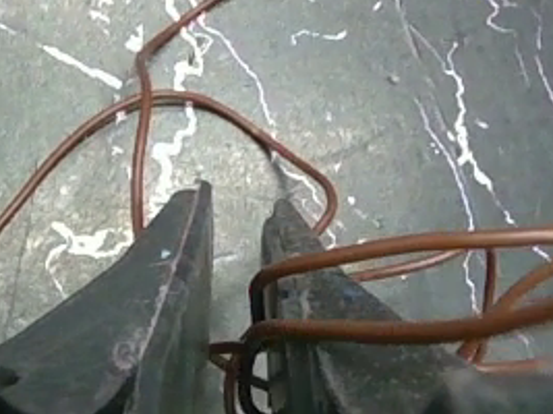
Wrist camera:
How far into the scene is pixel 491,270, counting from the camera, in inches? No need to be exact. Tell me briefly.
From the lens, pixel 491,270 is about 8in away.

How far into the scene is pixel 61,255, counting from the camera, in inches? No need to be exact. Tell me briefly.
From the lens, pixel 61,255 is about 7in away.

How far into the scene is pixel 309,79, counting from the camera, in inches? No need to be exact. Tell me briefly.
From the lens, pixel 309,79 is about 8in away.

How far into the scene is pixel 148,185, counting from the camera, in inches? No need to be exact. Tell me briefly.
From the lens, pixel 148,185 is about 7in away.

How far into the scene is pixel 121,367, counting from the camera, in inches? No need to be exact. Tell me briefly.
From the lens, pixel 121,367 is about 3in away.

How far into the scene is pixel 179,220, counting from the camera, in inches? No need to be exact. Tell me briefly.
From the lens, pixel 179,220 is about 5in away.

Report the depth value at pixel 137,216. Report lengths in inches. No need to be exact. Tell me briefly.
Pixel 137,216 is at a depth of 7in.

